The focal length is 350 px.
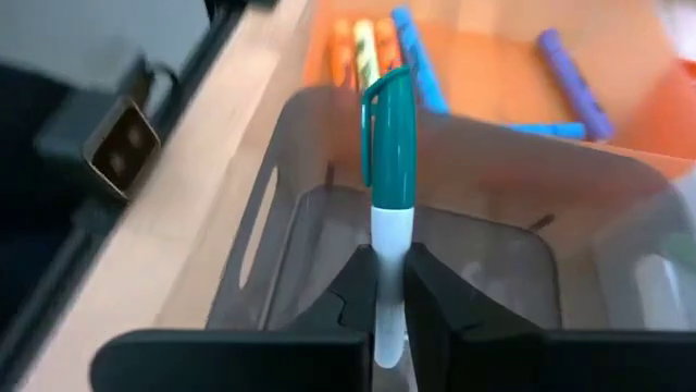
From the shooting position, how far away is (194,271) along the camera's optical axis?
19.1 cm

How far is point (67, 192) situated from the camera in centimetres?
20.4

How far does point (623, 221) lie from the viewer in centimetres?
19.3

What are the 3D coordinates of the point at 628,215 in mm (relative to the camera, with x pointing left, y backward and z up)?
(-151, -190, -9)

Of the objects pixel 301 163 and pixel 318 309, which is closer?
pixel 318 309

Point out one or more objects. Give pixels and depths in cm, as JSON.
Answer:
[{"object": "teal-capped marker", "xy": [387, 207], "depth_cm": 9.5}]

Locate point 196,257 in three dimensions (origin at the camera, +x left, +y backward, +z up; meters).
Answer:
(0.085, -0.195, -0.033)

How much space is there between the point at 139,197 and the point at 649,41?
0.370m

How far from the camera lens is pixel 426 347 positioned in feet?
0.244

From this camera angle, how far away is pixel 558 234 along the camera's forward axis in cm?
22.6

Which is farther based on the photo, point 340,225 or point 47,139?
point 340,225

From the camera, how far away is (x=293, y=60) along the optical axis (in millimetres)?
273

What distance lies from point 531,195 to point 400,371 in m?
0.126

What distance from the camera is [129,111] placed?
184 mm

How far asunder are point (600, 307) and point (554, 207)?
0.066 m

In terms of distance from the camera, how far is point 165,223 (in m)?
0.201

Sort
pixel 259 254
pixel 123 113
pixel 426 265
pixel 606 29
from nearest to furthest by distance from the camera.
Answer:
pixel 426 265
pixel 259 254
pixel 123 113
pixel 606 29

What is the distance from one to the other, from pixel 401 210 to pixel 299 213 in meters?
0.128
